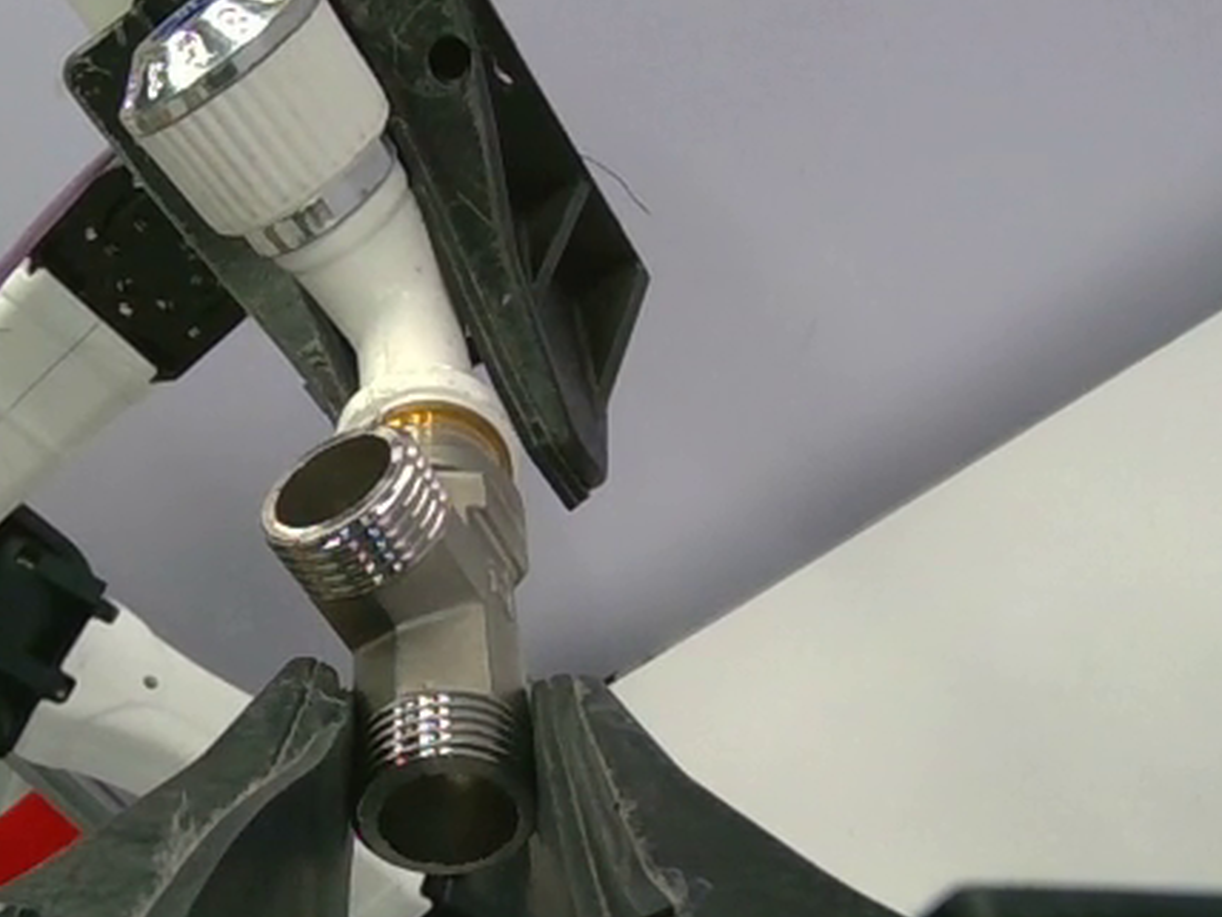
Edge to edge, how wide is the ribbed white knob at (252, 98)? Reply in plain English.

Around 3.5 cm, I'd say.

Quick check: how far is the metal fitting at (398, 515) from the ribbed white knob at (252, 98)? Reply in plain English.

8.3 cm or so.

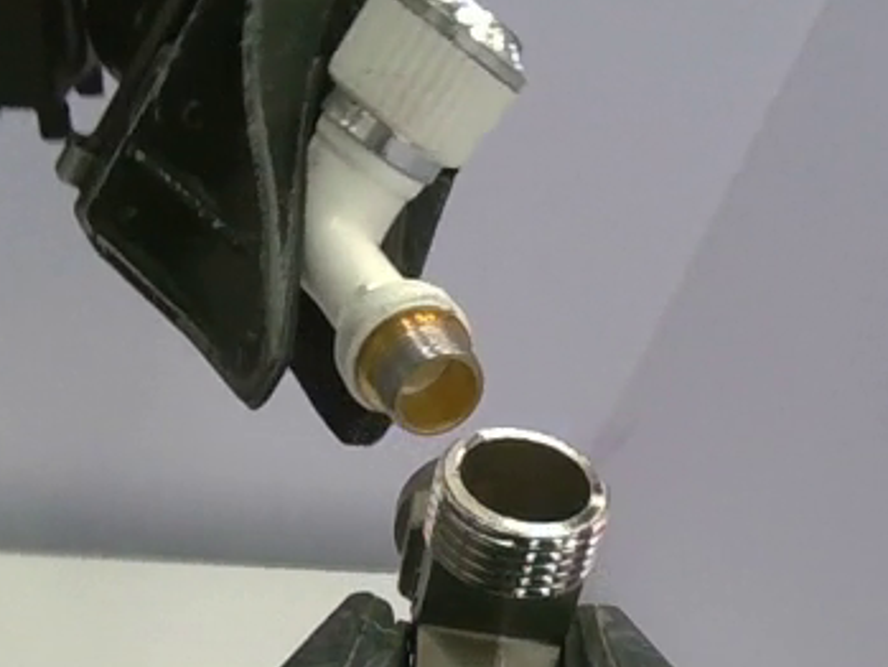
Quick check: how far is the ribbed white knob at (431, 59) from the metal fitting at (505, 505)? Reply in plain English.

13.3 cm or so.

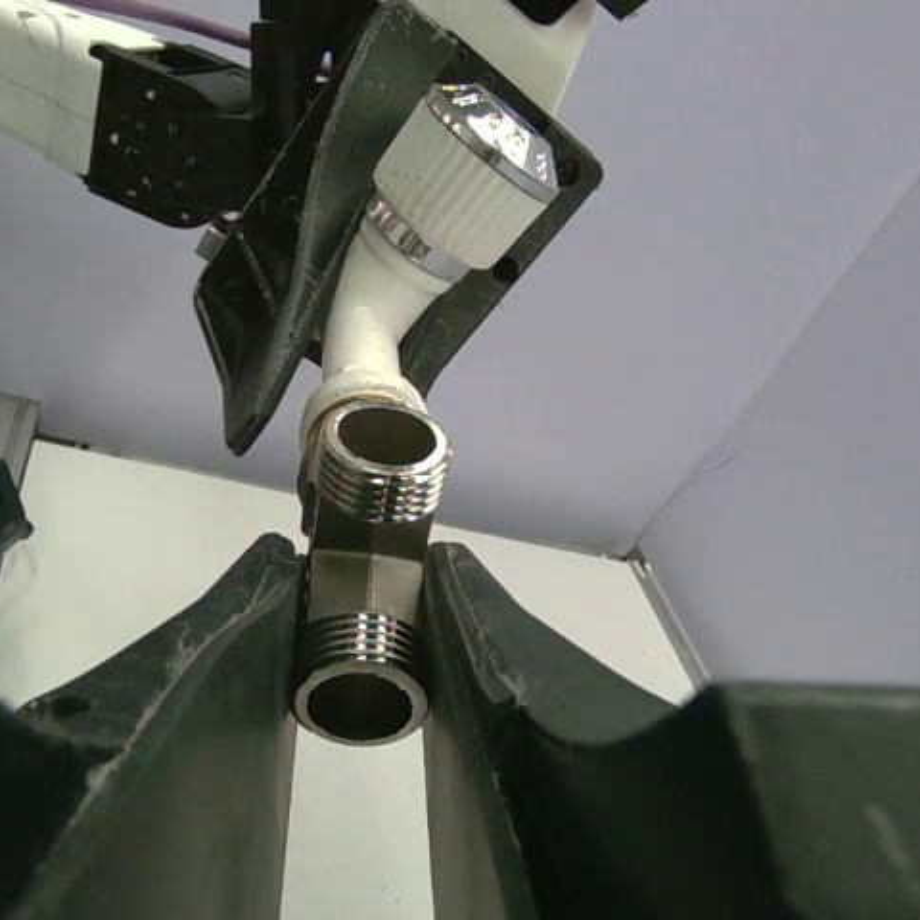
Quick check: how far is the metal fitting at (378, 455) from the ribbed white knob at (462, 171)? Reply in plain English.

8.1 cm or so.

